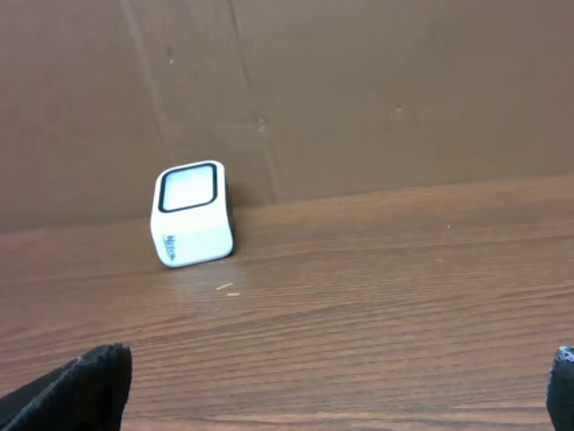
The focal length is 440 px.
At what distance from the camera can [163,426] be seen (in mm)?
330

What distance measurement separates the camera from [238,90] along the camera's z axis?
0.600m

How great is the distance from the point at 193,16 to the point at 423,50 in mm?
297

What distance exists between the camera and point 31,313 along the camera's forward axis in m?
0.519

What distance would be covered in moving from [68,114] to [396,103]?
0.471 m

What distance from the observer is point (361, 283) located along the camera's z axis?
43.2 centimetres

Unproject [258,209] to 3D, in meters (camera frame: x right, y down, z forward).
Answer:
(-0.040, -0.009, 0.655)

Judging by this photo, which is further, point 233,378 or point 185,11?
point 185,11

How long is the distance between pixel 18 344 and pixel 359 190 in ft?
1.452

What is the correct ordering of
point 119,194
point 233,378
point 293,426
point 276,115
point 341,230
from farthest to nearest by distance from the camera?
1. point 119,194
2. point 276,115
3. point 341,230
4. point 233,378
5. point 293,426

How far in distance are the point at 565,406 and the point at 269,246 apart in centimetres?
46.4

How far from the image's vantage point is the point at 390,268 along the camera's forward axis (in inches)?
17.53

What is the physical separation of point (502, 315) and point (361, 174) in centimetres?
31.7

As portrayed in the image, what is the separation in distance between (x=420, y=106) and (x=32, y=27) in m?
0.530

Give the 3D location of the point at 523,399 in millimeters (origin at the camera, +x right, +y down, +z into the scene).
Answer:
(158, 123, 274)

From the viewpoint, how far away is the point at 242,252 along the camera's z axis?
21.40 inches

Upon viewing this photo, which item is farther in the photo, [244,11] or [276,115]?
[276,115]

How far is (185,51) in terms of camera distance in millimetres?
590

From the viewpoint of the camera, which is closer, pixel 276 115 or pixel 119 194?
pixel 276 115

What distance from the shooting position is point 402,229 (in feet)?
1.680

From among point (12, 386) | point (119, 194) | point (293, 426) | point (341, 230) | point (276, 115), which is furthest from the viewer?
point (119, 194)

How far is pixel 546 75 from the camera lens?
1.687ft

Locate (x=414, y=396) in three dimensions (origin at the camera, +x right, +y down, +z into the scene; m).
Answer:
(0.090, 0.128, 0.299)
